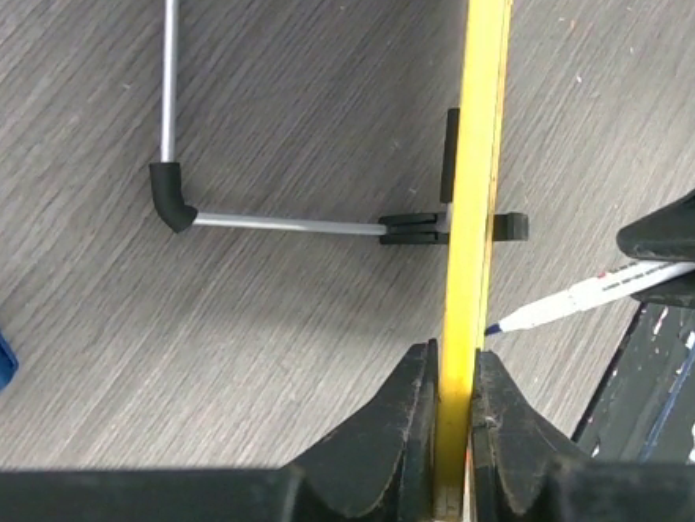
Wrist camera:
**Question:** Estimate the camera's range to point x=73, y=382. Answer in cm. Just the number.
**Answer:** 26.1

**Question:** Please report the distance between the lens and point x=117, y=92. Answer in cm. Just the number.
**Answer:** 26.2

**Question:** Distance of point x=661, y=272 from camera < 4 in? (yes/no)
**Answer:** no

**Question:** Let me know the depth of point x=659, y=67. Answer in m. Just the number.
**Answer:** 0.399

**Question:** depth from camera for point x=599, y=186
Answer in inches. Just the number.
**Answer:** 15.0

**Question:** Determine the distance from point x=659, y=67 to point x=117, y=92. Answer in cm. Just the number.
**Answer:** 31.2

